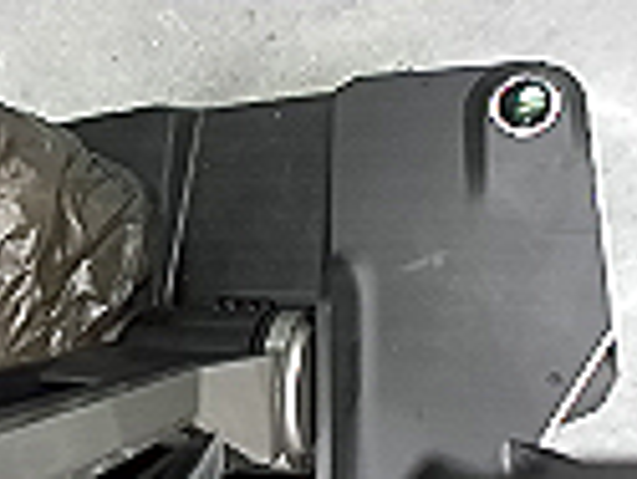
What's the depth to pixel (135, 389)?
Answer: The depth is 21.1 centimetres.
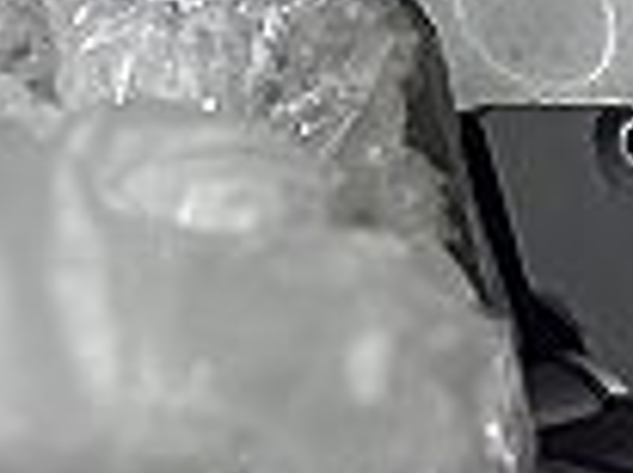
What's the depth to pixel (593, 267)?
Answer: The depth is 52.1 centimetres.
